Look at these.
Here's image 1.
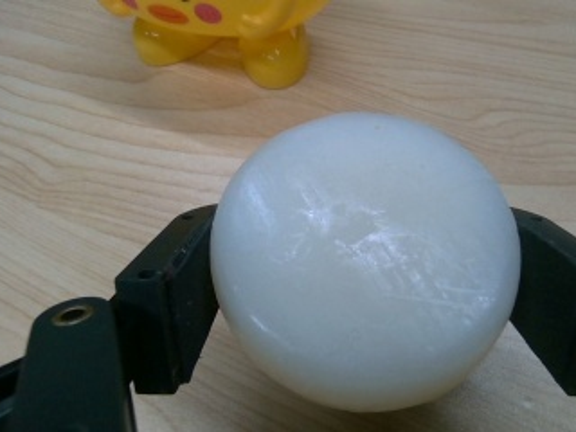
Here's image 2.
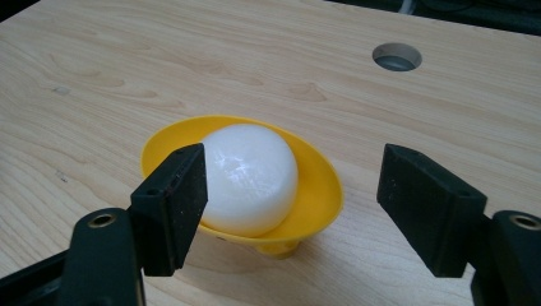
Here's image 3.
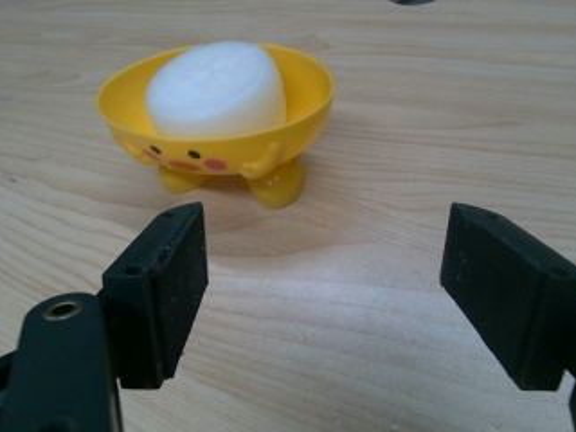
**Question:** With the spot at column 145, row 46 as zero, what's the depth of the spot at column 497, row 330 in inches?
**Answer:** Around -10.8 inches, I think.

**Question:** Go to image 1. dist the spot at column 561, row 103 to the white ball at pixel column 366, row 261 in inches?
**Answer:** 5.9 inches or so.

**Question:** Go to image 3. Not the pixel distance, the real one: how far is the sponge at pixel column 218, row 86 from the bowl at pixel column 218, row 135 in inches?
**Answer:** roughly 0.9 inches

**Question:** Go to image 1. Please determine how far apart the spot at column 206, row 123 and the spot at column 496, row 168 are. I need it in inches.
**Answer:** Approximately 4.8 inches.

